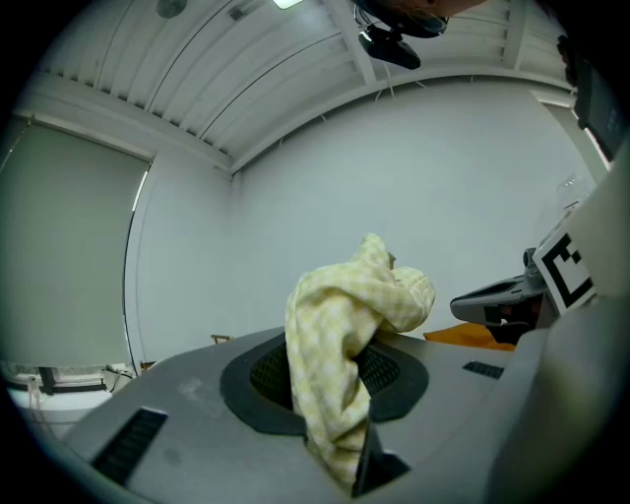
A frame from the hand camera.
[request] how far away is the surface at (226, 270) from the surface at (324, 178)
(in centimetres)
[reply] 130.1 centimetres
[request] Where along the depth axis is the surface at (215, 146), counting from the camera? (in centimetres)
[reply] 132.8 centimetres
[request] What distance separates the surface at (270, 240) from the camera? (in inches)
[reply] 50.8 inches
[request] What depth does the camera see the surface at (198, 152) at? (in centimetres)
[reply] 115.8 centimetres
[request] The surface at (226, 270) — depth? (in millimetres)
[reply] 1406 millimetres
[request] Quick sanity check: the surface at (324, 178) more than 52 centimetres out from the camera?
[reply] yes
